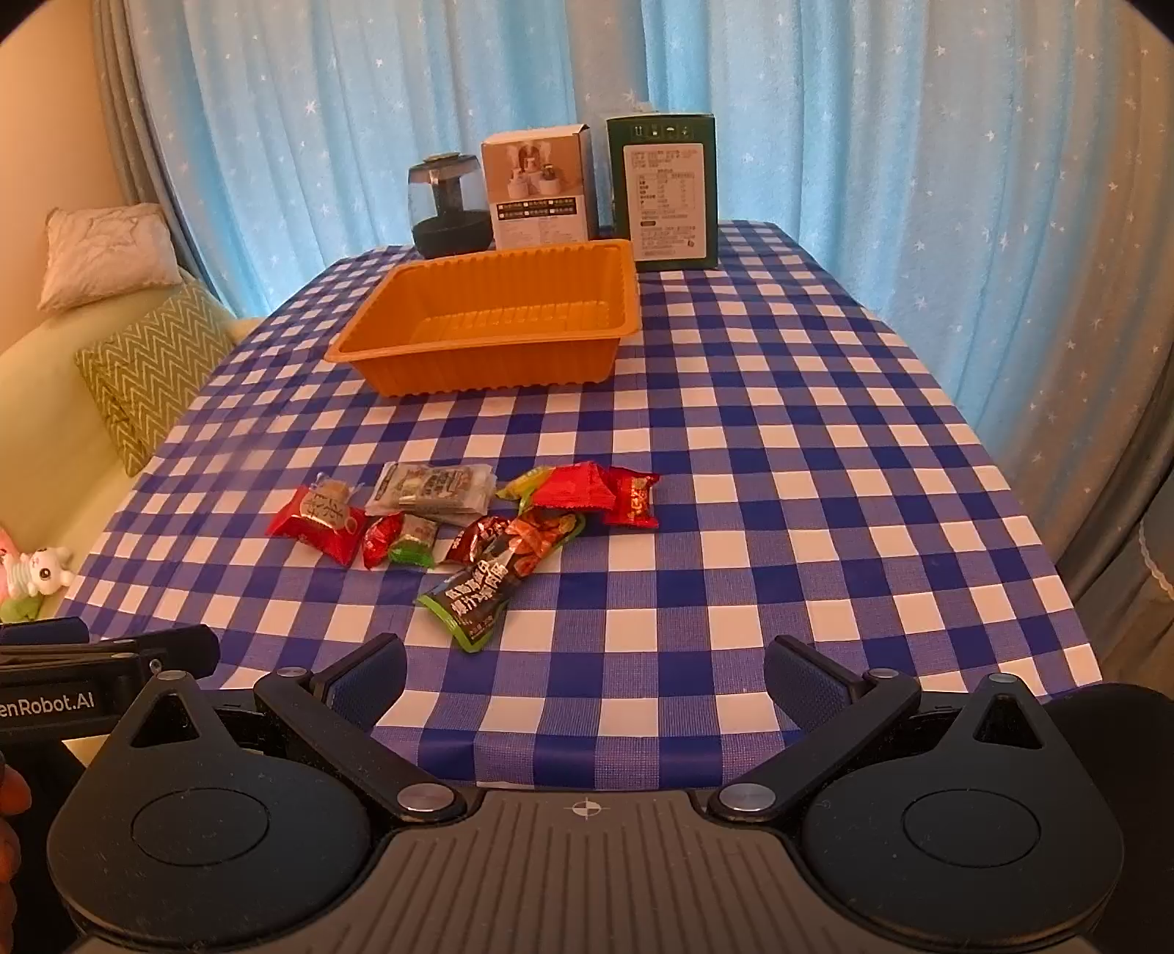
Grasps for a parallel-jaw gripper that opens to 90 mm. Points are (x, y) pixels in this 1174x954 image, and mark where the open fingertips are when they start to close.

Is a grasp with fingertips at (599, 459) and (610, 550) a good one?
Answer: Yes

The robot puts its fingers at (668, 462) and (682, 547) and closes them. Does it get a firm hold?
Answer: No

